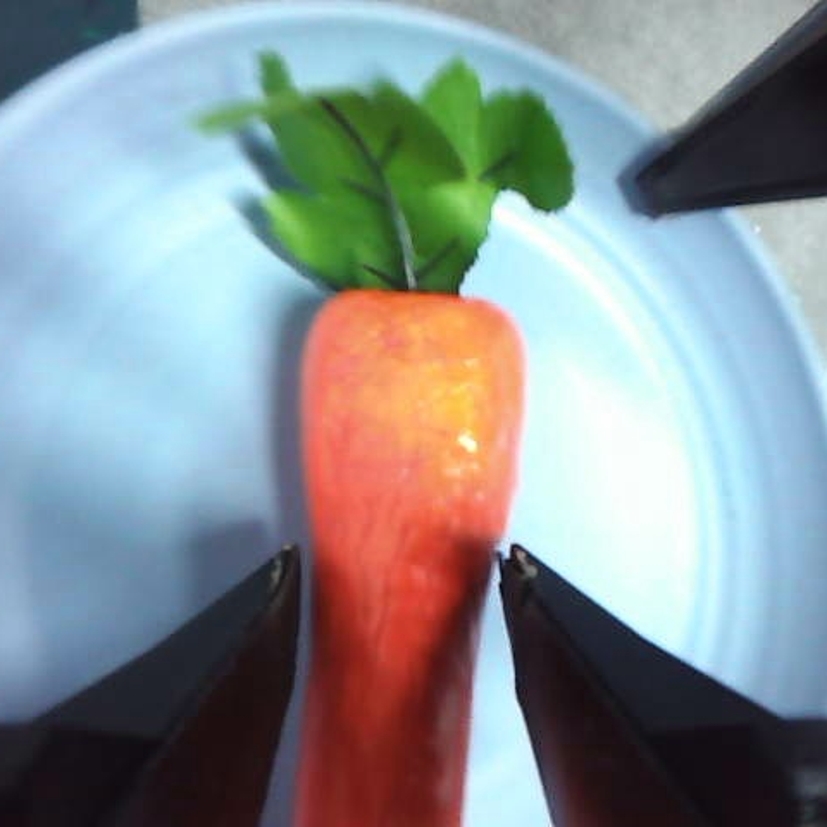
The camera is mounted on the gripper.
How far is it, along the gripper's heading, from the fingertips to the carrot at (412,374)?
0.7 in
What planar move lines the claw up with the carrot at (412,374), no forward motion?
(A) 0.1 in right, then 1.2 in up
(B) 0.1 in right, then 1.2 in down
(A)
